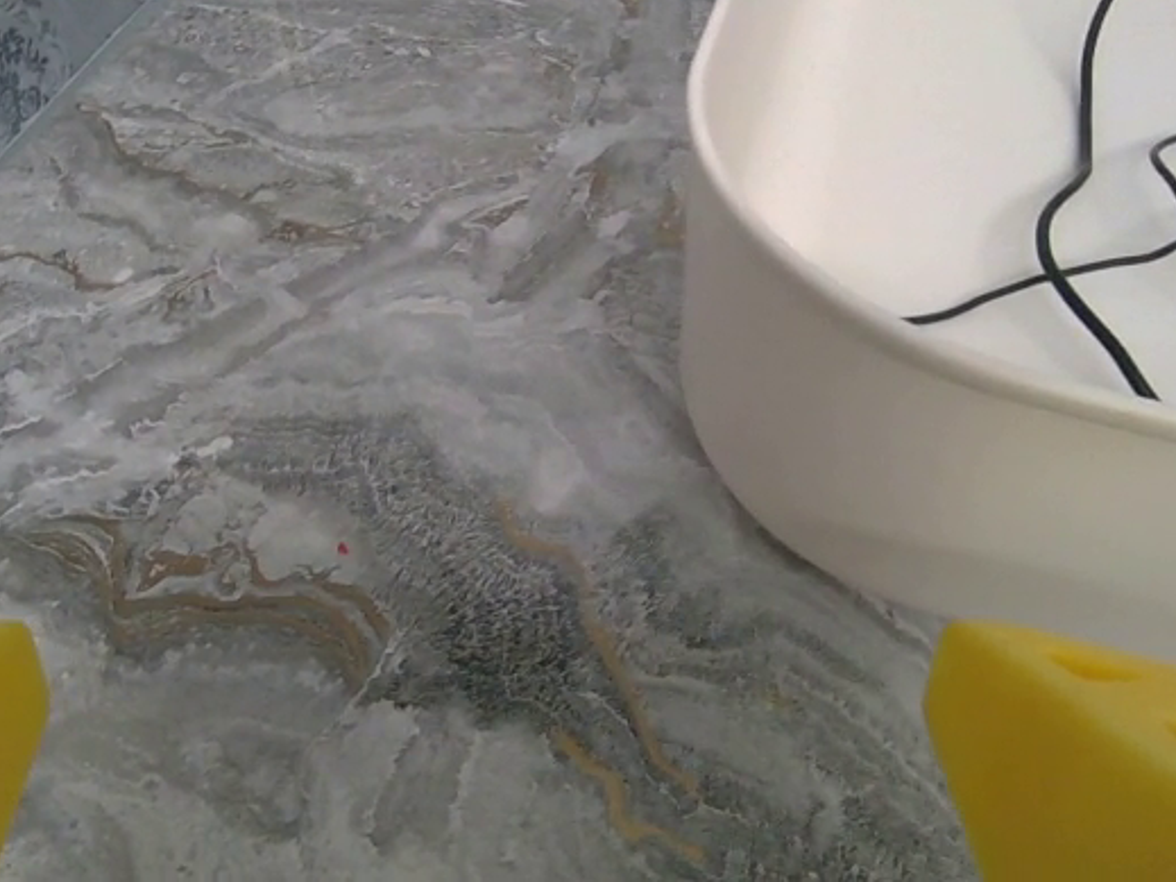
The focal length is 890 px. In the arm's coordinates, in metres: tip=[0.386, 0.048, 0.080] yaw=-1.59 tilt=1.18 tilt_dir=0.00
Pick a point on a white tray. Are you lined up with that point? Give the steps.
White tray: at (973, 468)
Spot straight below the gripper: (504, 828)
Error right in the picture ~ 0.061 m
Error up in the picture ~ 0.025 m
Picture right, in the arm's axes = (cos(yaw), sin(yaw)) = (cos(-1.59), sin(-1.59)) = (-0.019, -1.000)
Picture up, in the arm's axes = (-sin(yaw), cos(yaw)) = (1.000, -0.019)
Move = error right * picture right + error up * picture up = 0.061 * (-0.019, -1.000) + 0.025 * (1.000, -0.019) = (0.024, -0.061) m
Goal = tip + move = (0.386, 0.048) + (0.024, -0.061) = (0.410, -0.013) m
Length of the move = sqrt(0.024**2 + (-0.061)**2) = 0.066 m
Lined up (within 0.02 m)? 0.066 >= 0.02, so no
